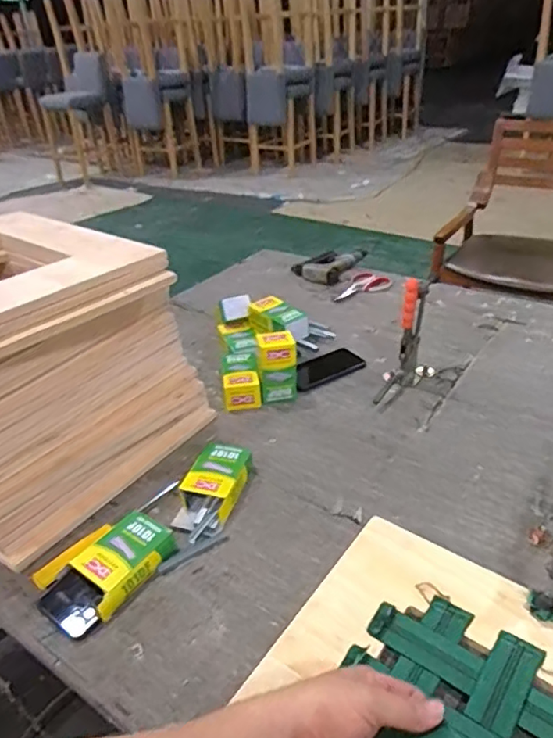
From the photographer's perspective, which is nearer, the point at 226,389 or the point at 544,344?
the point at 226,389

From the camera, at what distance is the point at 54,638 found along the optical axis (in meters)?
0.665

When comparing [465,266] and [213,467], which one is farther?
[465,266]

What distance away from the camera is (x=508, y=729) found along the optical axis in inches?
21.36

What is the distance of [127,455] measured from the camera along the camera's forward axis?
2.858 ft

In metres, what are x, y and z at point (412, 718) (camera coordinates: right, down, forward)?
(0.103, 0.266, 0.435)

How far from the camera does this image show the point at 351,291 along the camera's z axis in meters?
1.429

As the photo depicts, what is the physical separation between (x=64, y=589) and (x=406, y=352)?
0.677 metres

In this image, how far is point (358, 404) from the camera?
3.377 ft

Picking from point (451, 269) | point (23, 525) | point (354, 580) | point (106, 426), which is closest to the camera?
point (354, 580)

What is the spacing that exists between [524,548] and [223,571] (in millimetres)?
389

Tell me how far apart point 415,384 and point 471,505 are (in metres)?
0.314

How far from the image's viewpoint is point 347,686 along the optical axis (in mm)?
442

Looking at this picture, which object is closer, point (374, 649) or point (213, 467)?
point (374, 649)

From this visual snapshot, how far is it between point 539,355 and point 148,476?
0.795 metres

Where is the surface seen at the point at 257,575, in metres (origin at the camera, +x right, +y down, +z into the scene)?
(-0.024, 0.262, 0.724)

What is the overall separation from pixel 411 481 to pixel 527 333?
0.555m

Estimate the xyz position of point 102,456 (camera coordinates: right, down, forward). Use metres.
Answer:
(-0.257, 0.130, 0.842)

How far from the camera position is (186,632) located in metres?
0.661

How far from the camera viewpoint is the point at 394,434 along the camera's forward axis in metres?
0.951

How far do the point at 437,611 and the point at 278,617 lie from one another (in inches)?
7.22

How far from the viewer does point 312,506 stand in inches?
32.14

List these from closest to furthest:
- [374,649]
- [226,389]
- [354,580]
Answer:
1. [374,649]
2. [354,580]
3. [226,389]
